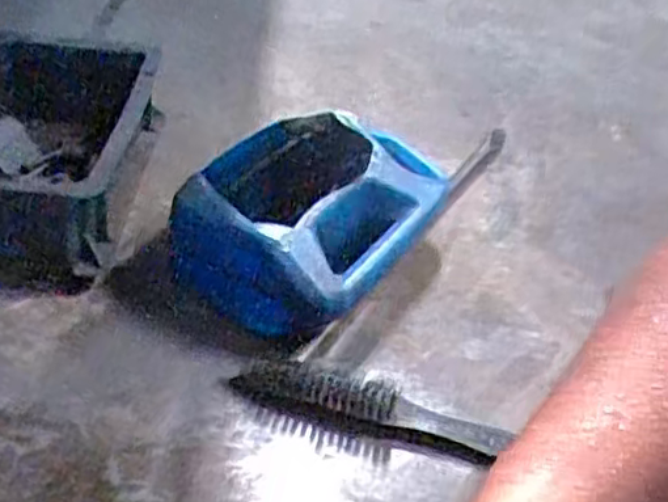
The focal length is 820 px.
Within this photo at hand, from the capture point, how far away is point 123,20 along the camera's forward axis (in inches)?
51.53

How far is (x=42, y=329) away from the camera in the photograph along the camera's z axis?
0.779m

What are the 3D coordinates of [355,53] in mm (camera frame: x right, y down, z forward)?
(34, -314, 1294)

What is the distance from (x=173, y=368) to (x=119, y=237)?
18.3 cm

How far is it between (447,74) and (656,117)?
0.999 ft

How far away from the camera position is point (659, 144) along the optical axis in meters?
1.144

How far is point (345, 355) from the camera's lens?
0.782 m

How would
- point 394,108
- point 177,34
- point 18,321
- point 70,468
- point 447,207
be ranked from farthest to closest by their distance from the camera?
1. point 177,34
2. point 394,108
3. point 447,207
4. point 18,321
5. point 70,468

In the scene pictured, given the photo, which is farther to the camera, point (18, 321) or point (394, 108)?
point (394, 108)

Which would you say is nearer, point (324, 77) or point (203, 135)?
point (203, 135)

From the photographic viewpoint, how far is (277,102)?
116.8 cm

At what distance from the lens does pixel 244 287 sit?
2.578 ft

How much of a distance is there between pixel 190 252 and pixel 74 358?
0.148 m

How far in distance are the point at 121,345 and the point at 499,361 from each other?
0.361m

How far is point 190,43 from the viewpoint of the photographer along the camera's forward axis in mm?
1311

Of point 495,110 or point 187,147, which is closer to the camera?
point 187,147

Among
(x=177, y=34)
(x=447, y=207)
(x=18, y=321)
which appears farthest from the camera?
(x=177, y=34)

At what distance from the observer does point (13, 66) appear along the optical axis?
3.119ft

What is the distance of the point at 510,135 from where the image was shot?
1113mm

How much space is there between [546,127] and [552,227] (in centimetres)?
23.6

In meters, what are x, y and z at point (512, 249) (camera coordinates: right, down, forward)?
(0.203, -0.002, 0.941)

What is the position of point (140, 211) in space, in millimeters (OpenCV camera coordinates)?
(-216, -44, 909)

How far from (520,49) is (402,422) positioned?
0.839 meters
